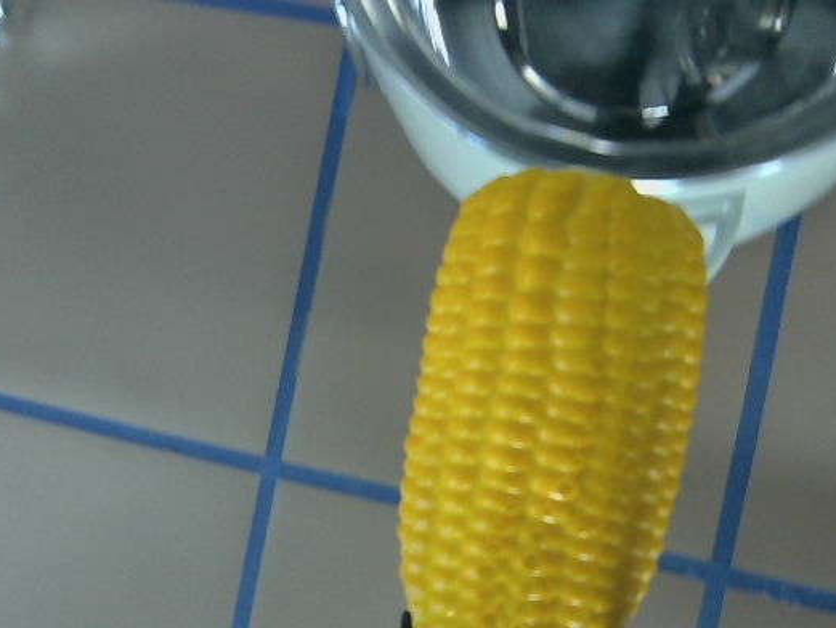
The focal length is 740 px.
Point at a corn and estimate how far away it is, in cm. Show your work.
Position in the image: (546, 445)
Edges: (406, 451), (673, 499)
Size in the image = √((673 − 406)² + (499 − 451)²) = 271 px
Actual size ≈ 5.0 cm
Distance from the camera = focal length × actual size / size in the image = 740 × 5.0 / 271 = 13.7 cm
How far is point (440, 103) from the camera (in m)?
0.26
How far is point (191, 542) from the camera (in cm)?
40.2
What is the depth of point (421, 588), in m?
0.14
